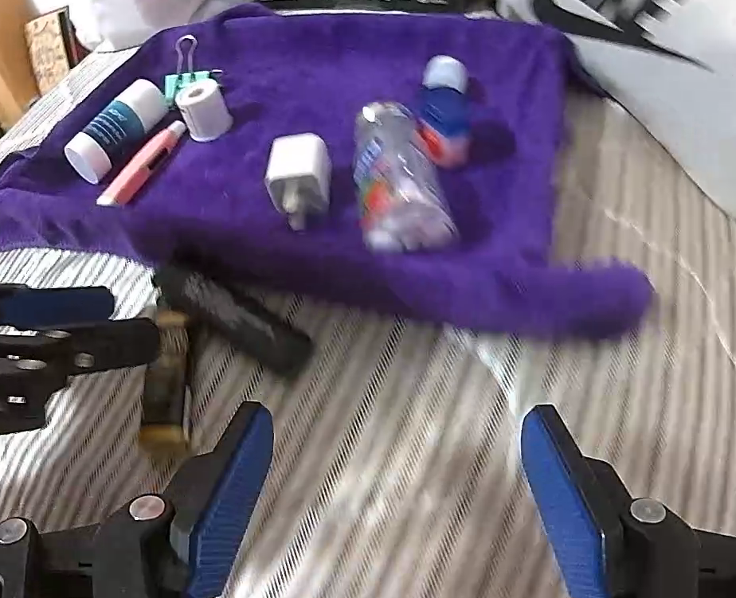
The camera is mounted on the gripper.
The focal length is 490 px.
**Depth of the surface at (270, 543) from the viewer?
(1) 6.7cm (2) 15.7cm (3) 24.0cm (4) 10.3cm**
2

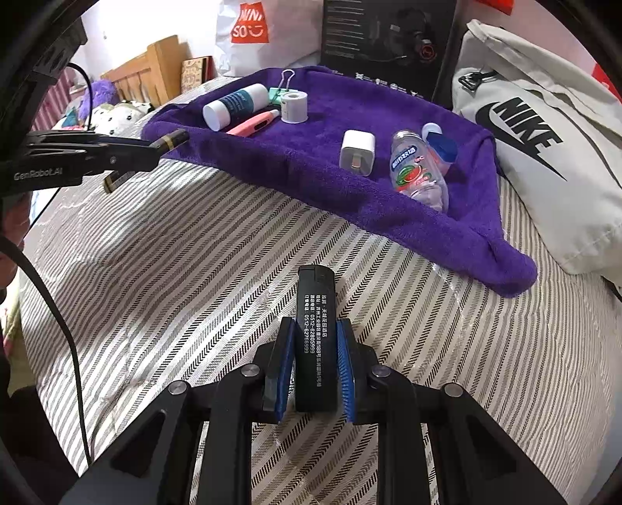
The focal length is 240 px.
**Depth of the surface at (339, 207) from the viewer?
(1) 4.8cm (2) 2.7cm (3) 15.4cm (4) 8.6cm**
3

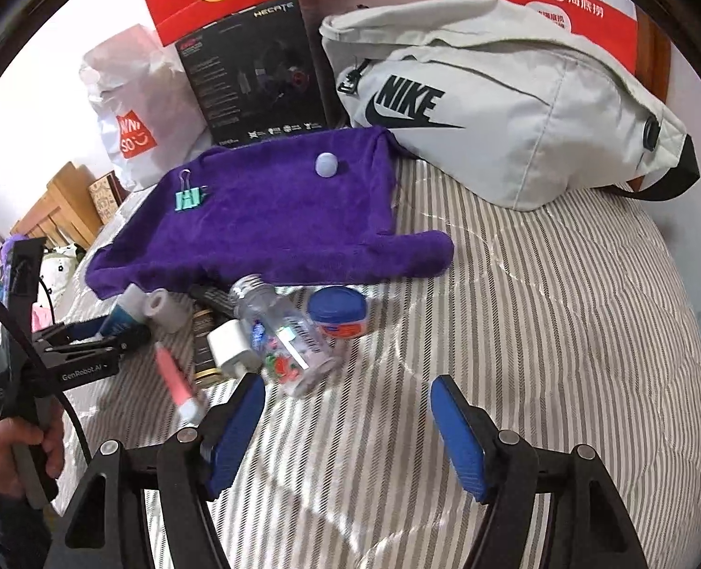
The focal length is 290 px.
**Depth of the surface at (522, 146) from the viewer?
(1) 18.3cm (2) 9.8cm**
1

